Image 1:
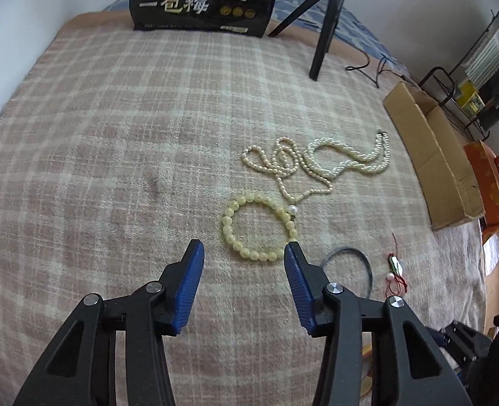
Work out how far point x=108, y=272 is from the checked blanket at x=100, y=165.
9.1 cm
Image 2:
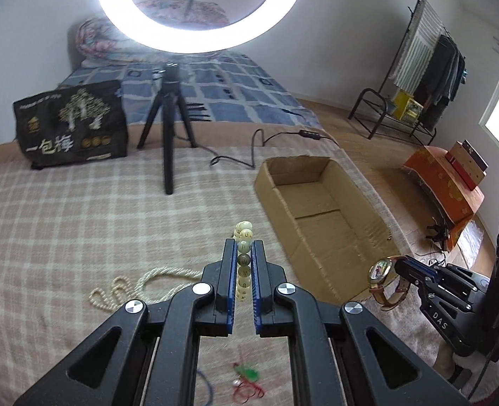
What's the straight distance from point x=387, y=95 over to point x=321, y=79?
70.1 cm
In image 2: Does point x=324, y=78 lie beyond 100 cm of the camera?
yes
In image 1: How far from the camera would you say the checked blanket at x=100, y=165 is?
15.5 cm
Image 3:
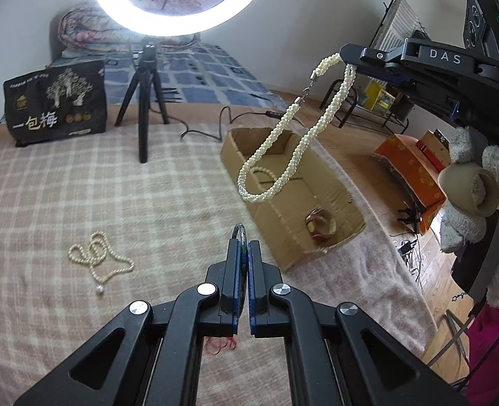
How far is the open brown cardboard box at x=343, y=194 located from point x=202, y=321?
37.3 cm
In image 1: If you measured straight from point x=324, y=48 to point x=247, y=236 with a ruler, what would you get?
29.9 cm
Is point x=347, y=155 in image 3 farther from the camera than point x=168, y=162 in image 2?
yes
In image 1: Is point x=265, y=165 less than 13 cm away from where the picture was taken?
no
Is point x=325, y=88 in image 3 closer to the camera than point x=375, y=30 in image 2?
no
